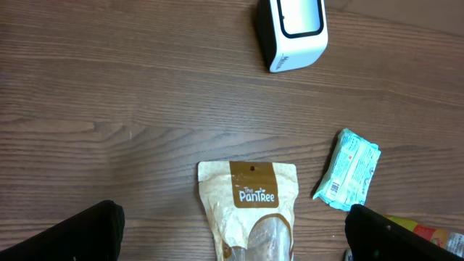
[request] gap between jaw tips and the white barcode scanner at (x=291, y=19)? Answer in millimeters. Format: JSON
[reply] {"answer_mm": 315}
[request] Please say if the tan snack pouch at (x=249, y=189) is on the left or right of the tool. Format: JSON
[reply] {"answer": "right"}
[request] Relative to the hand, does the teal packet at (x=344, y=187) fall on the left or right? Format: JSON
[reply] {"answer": "right"}
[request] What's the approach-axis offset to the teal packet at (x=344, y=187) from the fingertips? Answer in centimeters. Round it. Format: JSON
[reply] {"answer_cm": 21}
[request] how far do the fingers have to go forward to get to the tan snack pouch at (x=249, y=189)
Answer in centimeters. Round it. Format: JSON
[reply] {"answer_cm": 18}
